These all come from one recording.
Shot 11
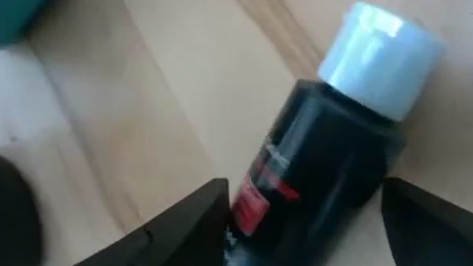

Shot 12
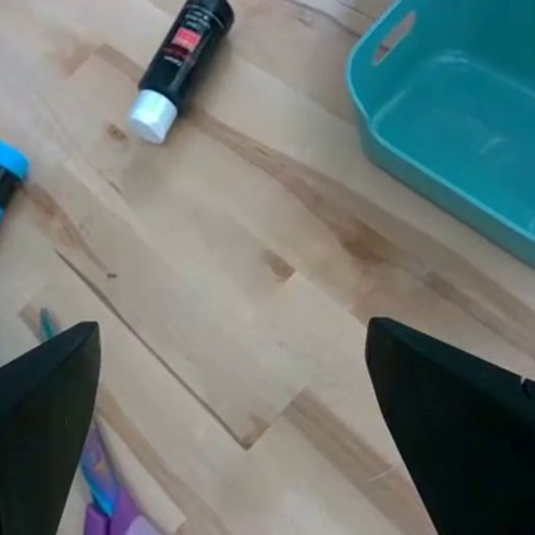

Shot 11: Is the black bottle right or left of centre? right
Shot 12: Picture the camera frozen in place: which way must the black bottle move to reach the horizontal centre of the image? right
